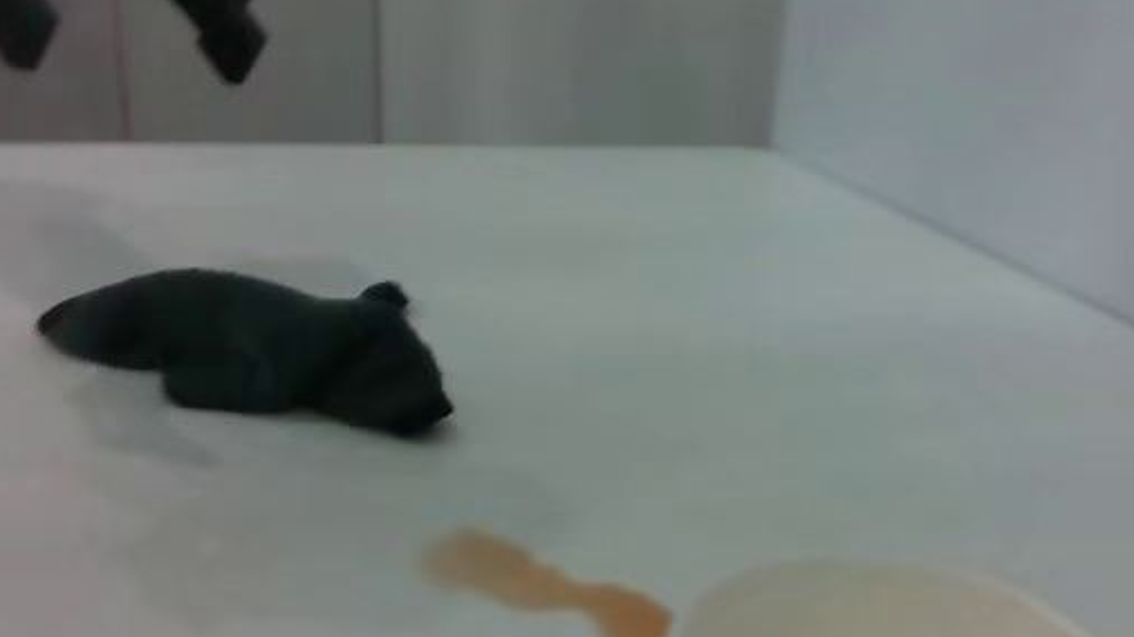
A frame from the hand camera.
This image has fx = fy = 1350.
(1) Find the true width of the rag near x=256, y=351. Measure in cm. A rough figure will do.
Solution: 5 cm
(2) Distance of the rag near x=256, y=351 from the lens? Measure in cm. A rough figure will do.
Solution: 43 cm
